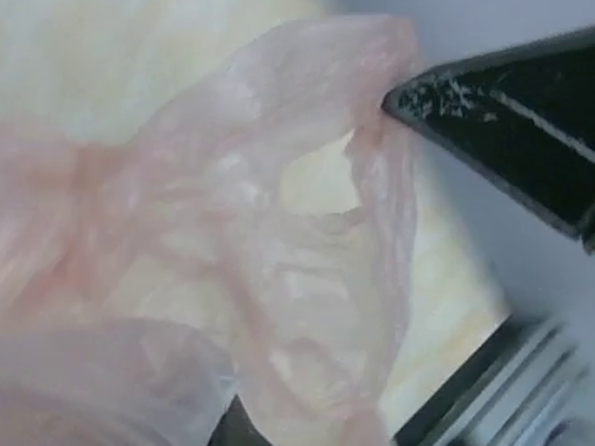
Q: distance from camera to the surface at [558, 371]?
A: 83.2 cm
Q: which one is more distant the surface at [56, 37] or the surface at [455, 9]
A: The surface at [455, 9]
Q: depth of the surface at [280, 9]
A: 74.5 cm
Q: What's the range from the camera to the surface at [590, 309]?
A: 81.5 cm
